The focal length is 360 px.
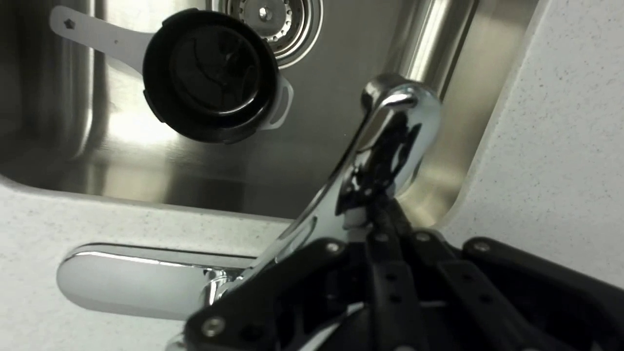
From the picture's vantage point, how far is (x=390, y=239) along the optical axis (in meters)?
0.126

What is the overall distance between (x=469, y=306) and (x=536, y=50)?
268 millimetres

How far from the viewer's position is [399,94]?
135 millimetres

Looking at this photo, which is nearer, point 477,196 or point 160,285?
point 160,285

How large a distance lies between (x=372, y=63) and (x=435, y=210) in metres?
0.182

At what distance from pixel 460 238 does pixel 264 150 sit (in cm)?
23.8

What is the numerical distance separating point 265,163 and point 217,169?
0.189 feet

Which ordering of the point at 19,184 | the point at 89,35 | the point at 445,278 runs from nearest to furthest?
the point at 445,278
the point at 19,184
the point at 89,35

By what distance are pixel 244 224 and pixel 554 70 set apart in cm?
27.9

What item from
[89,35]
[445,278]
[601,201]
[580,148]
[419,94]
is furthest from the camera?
[601,201]

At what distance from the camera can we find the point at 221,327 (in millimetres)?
86

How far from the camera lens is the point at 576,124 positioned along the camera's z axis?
31.1 cm

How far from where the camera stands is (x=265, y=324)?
3.49 inches

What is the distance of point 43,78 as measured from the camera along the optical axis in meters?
0.330

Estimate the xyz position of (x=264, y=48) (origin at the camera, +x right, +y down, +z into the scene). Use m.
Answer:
(-0.043, -0.112, 0.312)

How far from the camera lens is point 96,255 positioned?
0.270m

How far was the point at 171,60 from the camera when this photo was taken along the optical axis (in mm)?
324

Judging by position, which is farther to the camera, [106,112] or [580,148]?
[106,112]

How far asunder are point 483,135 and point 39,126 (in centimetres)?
40.0

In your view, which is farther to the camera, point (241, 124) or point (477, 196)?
point (241, 124)

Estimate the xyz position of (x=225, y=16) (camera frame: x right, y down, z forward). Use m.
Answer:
(-0.072, -0.132, 0.296)

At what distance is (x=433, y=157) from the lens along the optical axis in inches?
16.03

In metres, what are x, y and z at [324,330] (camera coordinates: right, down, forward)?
(0.004, 0.050, 0.116)
